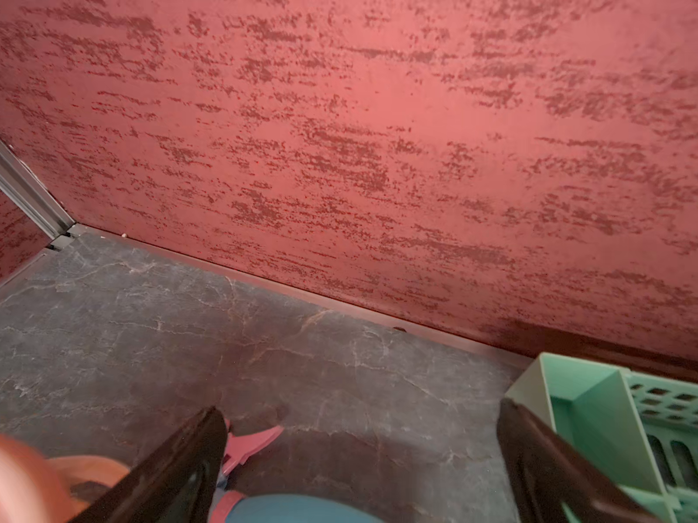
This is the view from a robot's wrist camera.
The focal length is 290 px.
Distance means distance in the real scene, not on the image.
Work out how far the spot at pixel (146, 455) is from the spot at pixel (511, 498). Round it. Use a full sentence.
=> The spot at pixel (511, 498) lies at a distance from the spot at pixel (146, 455) of about 34 centimetres.
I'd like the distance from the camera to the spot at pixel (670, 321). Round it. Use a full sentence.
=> Relative to the camera, the spot at pixel (670, 321) sits at a depth of 26 centimetres.
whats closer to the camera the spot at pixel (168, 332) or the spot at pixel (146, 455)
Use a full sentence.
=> In the comparison between the spot at pixel (168, 332) and the spot at pixel (146, 455), the closer to the camera is the spot at pixel (146, 455).
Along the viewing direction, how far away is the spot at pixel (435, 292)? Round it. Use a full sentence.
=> From the lens, the spot at pixel (435, 292) is about 34 centimetres away.
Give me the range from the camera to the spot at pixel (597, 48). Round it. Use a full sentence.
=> The range from the camera to the spot at pixel (597, 48) is 15 centimetres.
